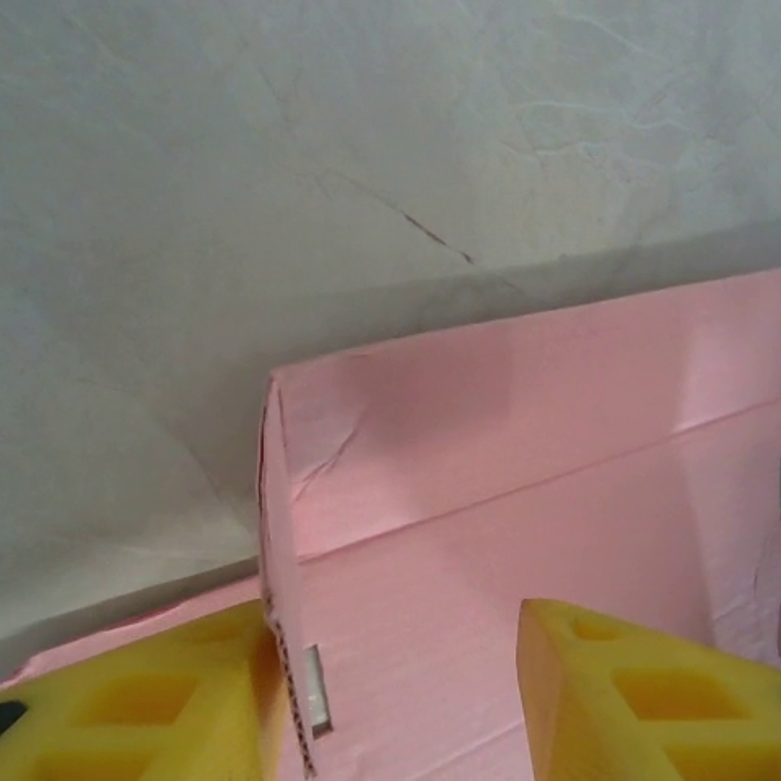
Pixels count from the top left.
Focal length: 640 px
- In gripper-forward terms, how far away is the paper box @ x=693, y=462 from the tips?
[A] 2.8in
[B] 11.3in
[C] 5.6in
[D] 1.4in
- A
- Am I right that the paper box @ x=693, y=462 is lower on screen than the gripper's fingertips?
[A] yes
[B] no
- B
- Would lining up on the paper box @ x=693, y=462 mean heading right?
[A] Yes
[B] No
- A
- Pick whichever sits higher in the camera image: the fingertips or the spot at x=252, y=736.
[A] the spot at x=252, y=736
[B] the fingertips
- B
